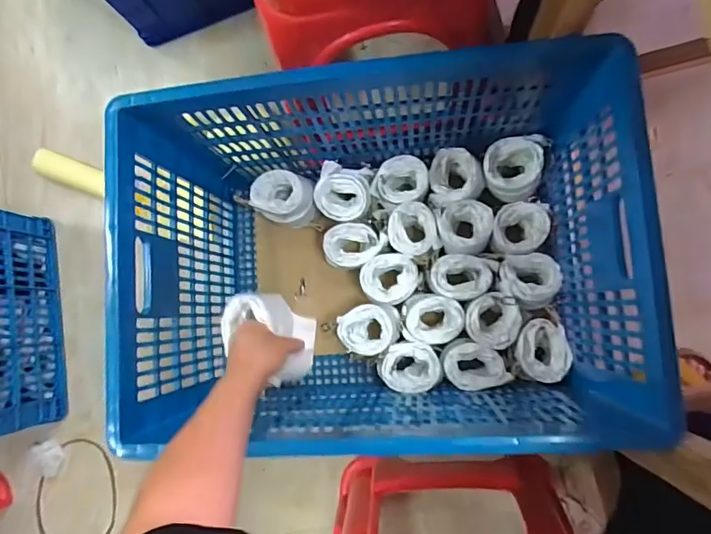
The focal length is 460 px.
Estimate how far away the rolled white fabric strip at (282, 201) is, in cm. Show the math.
Edges: (248, 201), (313, 201)
Physical span ≈ 12.5 cm
Span in pixels = 313 - 248 = 65 px
Depth = focal length · physical span / span in pixels = 460 · 12.5 / 65 = 88.5 cm
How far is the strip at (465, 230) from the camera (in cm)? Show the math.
Edges: (436, 221), (494, 221)
Physical span ≈ 10.7 cm
Span in pixels = 494 - 436 = 58 px
Depth = focal length · physical span / span in pixels = 460 · 10.7 / 58 = 84.9 cm
